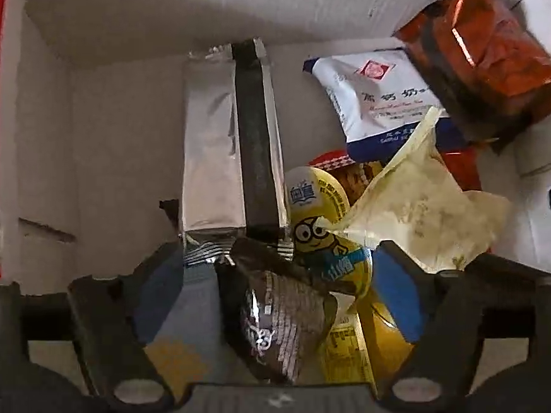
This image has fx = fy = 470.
Suppose you tipped the photo onto its side so its top edge faced right. Which of the dark brown packet at (275, 335) or the silver packet at (233, 167) would sit nearer the right edge?
the silver packet
Which of the image's two halves, left or right, should you print if you want the orange foil bag at (492, 76) out of the print?
left
